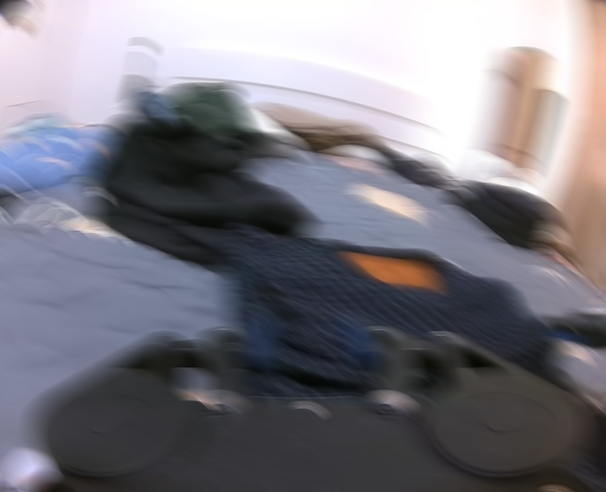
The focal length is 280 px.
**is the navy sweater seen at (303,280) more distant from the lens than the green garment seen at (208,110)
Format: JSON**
{"estimate": false}

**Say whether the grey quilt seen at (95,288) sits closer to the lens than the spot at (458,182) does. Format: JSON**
{"estimate": true}

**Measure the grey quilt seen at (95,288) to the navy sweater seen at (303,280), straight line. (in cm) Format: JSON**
{"estimate_cm": 23.0}

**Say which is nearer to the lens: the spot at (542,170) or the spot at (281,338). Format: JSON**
{"estimate": "spot at (281,338)"}

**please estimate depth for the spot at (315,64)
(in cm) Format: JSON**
{"estimate_cm": 135.5}

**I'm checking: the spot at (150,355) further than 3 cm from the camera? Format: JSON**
{"estimate": true}

